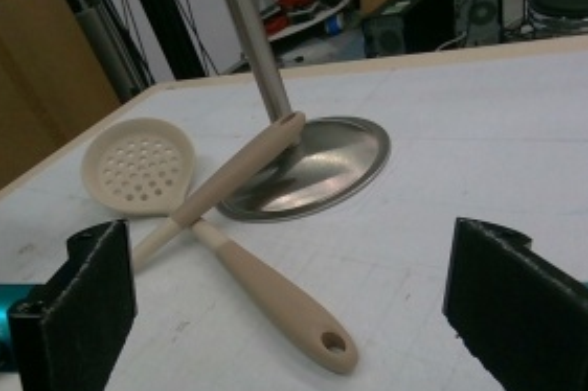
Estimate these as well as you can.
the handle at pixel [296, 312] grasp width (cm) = 2
